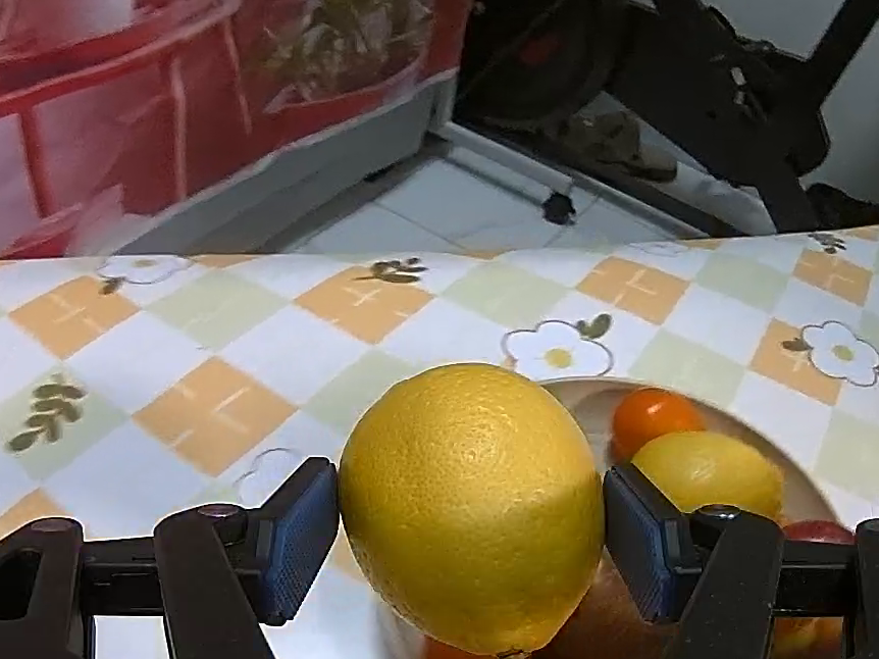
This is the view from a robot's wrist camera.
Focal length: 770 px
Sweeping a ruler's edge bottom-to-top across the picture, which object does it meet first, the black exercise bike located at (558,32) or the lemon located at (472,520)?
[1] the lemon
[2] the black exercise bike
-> [1]
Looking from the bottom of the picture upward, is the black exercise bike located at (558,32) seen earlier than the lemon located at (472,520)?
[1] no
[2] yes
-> [1]
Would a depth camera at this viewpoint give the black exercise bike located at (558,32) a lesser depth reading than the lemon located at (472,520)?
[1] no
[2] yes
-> [1]
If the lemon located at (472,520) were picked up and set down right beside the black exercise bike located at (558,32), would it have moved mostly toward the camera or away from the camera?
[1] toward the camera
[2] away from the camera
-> [2]
